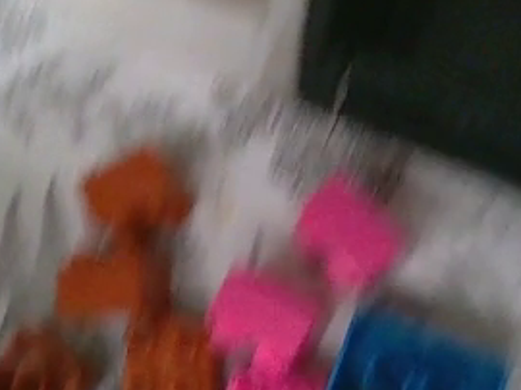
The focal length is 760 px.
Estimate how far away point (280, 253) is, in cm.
26.9
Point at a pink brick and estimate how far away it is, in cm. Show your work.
Pixel: (259, 315)
Edges: (214, 298), (306, 344)
Size in pixels = √((306 - 214)² + (344 - 298)²) = 103 px
Actual size ≈ 3.2 cm
Depth = focal length × actual size / size in pixels = 760 × 3.2 / 103 = 23.6 cm
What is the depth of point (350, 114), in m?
0.24
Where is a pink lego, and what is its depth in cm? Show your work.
Pixel: (346, 230)
Edges: (313, 196), (381, 275)
Size in pixels = √((381 - 313)² + (275 - 196)²) = 104 px
Actual size ≈ 3.2 cm
Depth = focal length × actual size / size in pixels = 760 × 3.2 / 104 = 23.4 cm
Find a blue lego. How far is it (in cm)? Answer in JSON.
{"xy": [396, 365], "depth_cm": 22.9}
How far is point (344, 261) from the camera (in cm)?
23.0
